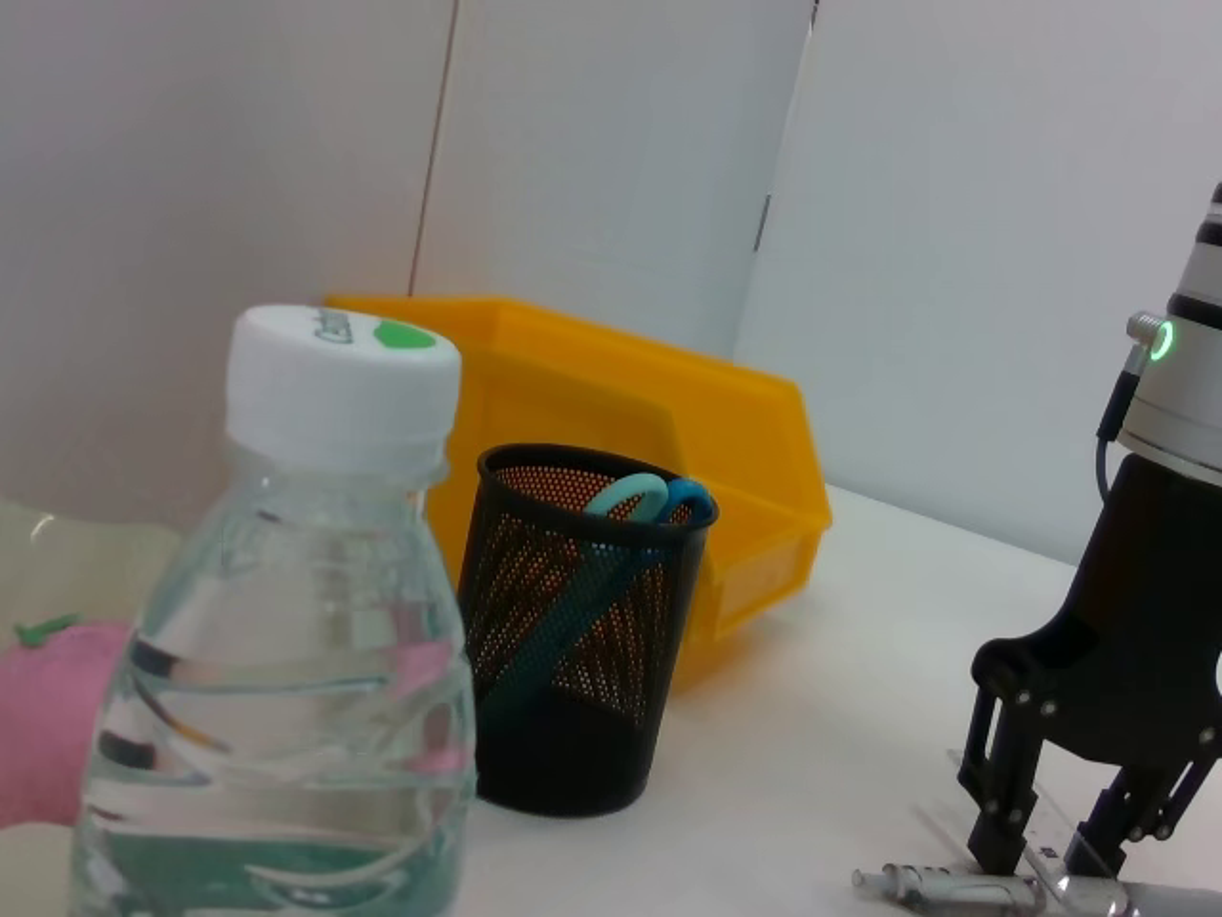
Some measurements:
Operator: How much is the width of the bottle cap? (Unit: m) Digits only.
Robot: 0.031
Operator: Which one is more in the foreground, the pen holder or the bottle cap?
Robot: bottle cap
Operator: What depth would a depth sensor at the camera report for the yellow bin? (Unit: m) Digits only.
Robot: 0.477
